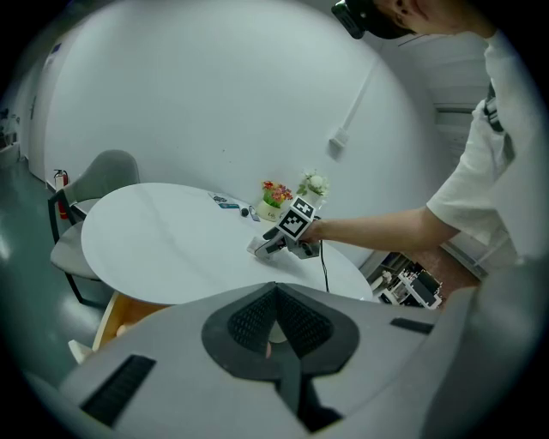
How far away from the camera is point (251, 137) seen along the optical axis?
59.2 centimetres

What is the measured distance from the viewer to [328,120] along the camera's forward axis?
600 millimetres

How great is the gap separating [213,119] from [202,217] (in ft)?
1.659

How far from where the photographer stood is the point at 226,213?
1.740 ft

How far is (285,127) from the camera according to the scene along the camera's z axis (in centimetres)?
59.3

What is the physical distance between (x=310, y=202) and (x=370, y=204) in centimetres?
58.6

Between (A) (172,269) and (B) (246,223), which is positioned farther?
(B) (246,223)

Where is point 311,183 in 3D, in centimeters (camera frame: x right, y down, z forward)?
(19.0, -17.8, 63.3)

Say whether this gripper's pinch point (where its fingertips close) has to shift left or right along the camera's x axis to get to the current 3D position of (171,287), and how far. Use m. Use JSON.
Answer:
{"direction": "left", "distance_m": 0.201}

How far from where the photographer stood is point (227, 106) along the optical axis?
1.654ft

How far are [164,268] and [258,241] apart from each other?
29.9 centimetres

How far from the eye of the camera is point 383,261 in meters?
1.103

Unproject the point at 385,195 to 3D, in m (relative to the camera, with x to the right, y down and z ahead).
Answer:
(0.918, -0.189, 0.870)

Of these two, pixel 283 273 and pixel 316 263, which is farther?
pixel 316 263

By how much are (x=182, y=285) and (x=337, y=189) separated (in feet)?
2.911

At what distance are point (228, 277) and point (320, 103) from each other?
90.0 cm

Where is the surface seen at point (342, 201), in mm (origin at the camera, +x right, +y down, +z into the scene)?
(469, -116, 828)

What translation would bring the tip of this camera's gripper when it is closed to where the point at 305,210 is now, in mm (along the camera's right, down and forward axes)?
(67, -73, 195)

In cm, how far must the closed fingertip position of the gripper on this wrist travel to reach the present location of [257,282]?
23.3

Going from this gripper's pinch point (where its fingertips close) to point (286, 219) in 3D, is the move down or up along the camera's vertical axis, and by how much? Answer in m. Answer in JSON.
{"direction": "up", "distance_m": 0.051}

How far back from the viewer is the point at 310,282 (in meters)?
0.406

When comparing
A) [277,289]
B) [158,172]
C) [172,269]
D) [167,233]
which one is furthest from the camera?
[158,172]

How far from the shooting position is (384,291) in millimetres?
1264

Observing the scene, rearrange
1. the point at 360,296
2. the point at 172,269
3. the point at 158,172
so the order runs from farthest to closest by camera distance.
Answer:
the point at 158,172
the point at 360,296
the point at 172,269

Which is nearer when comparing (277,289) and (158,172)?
(277,289)

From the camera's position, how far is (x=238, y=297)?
0.081 meters

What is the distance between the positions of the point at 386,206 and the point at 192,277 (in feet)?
4.430
